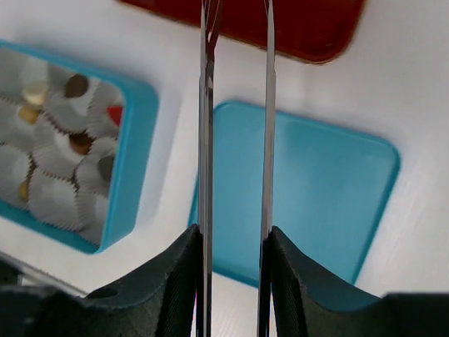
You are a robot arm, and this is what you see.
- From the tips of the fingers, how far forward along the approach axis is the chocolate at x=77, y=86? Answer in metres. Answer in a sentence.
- Counting only the direction the gripper points, the chocolate at x=77, y=86 is ahead of the jaw tips by 0.223 m.
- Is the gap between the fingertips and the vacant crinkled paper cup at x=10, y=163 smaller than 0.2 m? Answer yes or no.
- no
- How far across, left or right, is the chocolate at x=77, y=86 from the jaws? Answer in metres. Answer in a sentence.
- Taken left-right from the claw, the chocolate at x=77, y=86 is located 0.171 m to the left.
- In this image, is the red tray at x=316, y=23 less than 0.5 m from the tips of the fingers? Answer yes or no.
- yes
